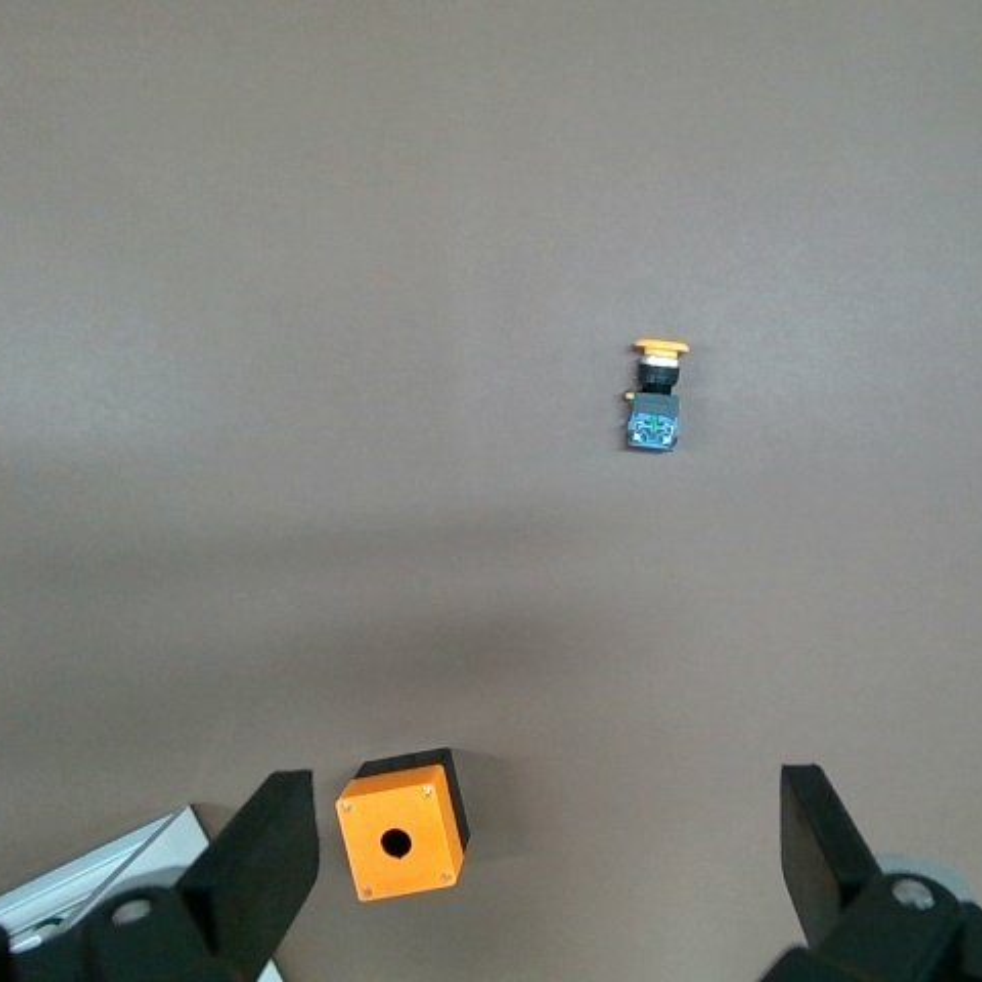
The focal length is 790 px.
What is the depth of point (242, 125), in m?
0.57
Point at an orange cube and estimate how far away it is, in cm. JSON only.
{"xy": [397, 825], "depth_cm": 55.3}
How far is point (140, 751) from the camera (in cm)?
61.4
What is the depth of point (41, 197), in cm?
57.3
